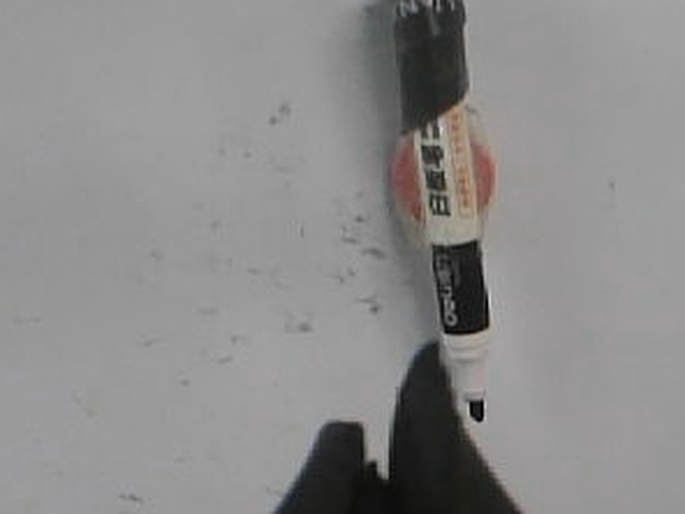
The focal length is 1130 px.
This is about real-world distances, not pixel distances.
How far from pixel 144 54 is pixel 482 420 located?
0.15m

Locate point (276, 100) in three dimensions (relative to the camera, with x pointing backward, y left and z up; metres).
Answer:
(-0.338, 0.020, 0.046)

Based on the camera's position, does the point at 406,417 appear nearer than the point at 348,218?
Yes

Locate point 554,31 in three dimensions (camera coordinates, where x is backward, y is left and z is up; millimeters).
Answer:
(-329, -62, 66)

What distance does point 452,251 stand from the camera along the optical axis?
0.32 m

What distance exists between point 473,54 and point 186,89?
85 millimetres

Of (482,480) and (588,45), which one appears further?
(588,45)

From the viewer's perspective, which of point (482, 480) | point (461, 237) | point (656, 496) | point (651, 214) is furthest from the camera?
point (656, 496)

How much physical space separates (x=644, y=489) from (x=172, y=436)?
153mm

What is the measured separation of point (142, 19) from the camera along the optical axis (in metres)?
0.33

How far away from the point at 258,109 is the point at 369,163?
37 millimetres

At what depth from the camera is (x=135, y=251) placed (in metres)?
0.35

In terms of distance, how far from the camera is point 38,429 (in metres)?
0.37

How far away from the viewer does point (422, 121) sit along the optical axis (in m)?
0.31

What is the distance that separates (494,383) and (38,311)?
0.14 meters

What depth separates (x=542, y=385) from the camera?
0.36 m

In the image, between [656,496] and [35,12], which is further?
[656,496]

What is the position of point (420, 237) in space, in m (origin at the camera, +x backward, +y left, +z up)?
(-0.333, -0.023, 0.006)

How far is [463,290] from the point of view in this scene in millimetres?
321

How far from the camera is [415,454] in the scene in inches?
4.34

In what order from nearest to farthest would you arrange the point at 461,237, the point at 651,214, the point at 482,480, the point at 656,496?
the point at 482,480 < the point at 461,237 < the point at 651,214 < the point at 656,496

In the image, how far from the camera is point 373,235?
347 millimetres

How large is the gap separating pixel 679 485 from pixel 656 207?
3.63 inches
